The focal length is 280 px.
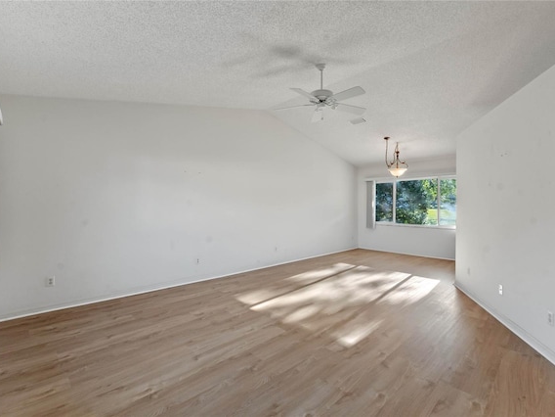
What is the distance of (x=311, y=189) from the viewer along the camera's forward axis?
23.2 ft

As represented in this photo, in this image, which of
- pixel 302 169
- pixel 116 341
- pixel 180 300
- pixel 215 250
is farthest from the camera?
pixel 302 169

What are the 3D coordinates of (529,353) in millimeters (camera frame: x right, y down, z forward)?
(2281, 1314, 2498)

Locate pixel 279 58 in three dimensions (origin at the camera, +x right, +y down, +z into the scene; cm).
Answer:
(3, -169, 317)

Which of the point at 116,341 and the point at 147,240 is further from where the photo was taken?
the point at 147,240

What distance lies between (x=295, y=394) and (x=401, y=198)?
6.97m

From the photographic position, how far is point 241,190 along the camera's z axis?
5.59 metres

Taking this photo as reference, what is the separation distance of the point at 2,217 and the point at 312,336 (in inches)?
149

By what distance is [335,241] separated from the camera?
310 inches

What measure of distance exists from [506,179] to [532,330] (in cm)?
157

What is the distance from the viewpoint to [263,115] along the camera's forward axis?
19.5 ft

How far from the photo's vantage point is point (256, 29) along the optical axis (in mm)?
2563

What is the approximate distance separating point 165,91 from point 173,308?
9.58ft

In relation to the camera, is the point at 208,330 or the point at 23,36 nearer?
the point at 23,36

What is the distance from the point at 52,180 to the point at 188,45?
8.27ft

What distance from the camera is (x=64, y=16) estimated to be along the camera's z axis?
208 centimetres

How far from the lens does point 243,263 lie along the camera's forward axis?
18.5 ft

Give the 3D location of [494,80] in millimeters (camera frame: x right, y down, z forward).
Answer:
(2433, -1426, 3092)

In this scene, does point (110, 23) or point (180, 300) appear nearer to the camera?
point (110, 23)

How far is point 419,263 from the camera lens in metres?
6.37

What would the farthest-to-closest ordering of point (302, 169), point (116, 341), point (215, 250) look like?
1. point (302, 169)
2. point (215, 250)
3. point (116, 341)

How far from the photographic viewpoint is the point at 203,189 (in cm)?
506

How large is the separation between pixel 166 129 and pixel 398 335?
171 inches
